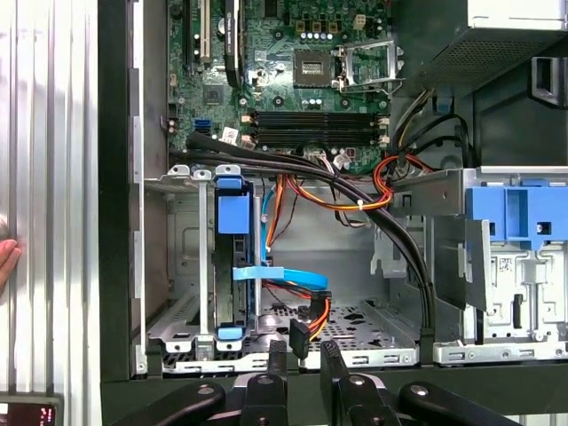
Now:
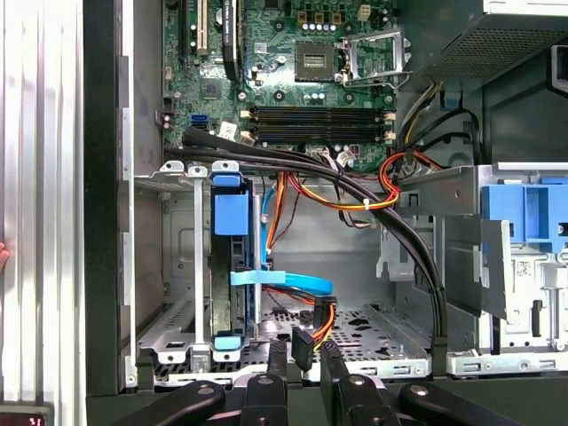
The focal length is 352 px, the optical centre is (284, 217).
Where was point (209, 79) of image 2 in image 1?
[212, 85]
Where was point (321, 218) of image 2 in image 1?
[318, 218]
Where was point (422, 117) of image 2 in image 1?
[415, 121]
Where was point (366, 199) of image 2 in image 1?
[360, 200]
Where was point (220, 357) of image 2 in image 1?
[223, 346]
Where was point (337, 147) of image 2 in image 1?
[334, 150]
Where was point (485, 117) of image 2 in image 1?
[475, 121]
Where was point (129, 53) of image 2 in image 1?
[139, 65]
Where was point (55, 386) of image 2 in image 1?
[65, 379]
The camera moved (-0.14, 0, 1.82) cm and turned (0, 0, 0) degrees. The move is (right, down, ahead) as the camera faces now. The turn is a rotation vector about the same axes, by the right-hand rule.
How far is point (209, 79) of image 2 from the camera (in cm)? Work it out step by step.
Same point in image 1: (212, 85)
Lens distortion: small
Corrected for the turn = (212, 85) rotated by (0, 0, 0) degrees = (212, 85)
Shift in y = 85 - 79 = 6 px, too small to triangulate
Estimated depth ≈ 36.5 cm
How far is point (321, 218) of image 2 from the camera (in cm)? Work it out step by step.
Same point in image 1: (318, 218)
Lens distortion: small
Corrected for the turn = (318, 218) rotated by (0, 0, 0) degrees = (318, 218)
Shift in x = 318 - 321 = -3 px, too small to triangulate
Estimated depth ≈ 39.3 cm
